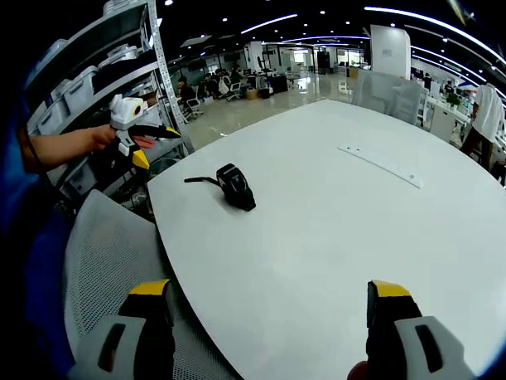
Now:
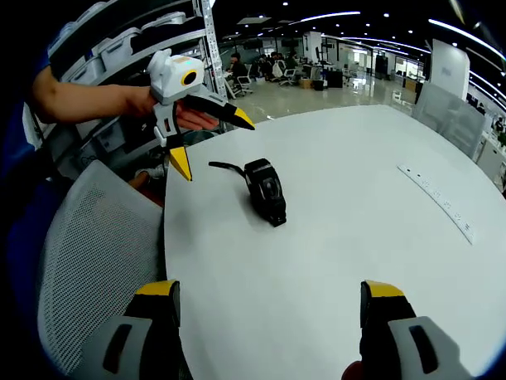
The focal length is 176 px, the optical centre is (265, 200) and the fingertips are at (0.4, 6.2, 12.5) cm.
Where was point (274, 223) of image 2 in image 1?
[247, 208]
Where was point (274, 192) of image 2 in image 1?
[242, 185]
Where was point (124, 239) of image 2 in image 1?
[132, 249]
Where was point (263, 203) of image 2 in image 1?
[236, 195]
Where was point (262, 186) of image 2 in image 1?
[233, 181]
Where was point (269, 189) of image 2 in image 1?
[238, 183]
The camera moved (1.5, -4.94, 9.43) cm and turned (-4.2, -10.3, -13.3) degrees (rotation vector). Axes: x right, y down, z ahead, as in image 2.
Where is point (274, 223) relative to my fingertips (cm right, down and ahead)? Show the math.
Match in image 1: (247, 208)
Lens distortion: small
Without the rotation = (247, 208) rotated by (4.2, 10.3, 13.3) degrees = (279, 194)
Disparity in y = 194 − 223 = -29 px
Pixels from centre = 194 − 200 = -6 px
Depth = (focal length × move down − pixels from centre × move ahead) / disparity = (176 × (-4.94) − (-6) × 9.43) / (-29) = (-869.44 − (-56.58)) / (-29) = -812.86 / (-29) = 28.0 cm
Right of the camera = (x − centre x) × depth / focal length = (274 − 265) × 28.0 / 176 = 1.4 cm
Down from the camera = (y − centre y) × depth / focal length = (223 − 200) × 28.0 / 176 = 3.7 cm
From the fingertips = (right, down, depth) − fingertips = (1.4, 3.7, 28.0) − (0.4, 6.2, 12.5) = (1.0, -2.5, 15.5) cm
Would closing now pinch that exact spot? no
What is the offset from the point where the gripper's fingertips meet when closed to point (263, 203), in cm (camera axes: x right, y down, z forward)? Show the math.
Match in image 1: (236, 195)
Lens distortion: small
Without the rotation = (236, 195) rotated by (4.2, 10.3, 13.3) degrees = (271, 179)
Disparity in y = 179 − 203 = -24 px
Pixels from centre = 179 − 200 = -21 px
Depth = (focal length × move down − pixels from centre × move ahead) / disparity = (176 × (-4.94) − (-21) × 9.43) / (-24) = (-869.44 − (-198.03)) / (-24) = -671.41 / (-24) = 28.0 cm
Right of the camera = (x − centre x) × depth / focal length = (263 − 265) × 28.0 / 176 = -0.3 cm
Down from the camera = (y − centre y) × depth / focal length = (203 − 200) × 28.0 / 176 = 0.5 cm
From the fingertips = (right, down, depth) − fingertips = (-0.3, 0.5, 28.0) − (0.4, 6.2, 12.5) = (-0.7, -5.7, 15.5) cm
Would closing now pinch that exact spot? no
